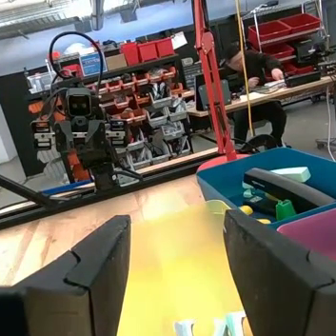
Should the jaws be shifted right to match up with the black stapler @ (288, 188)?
Yes

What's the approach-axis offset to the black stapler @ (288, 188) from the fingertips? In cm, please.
31.7 cm

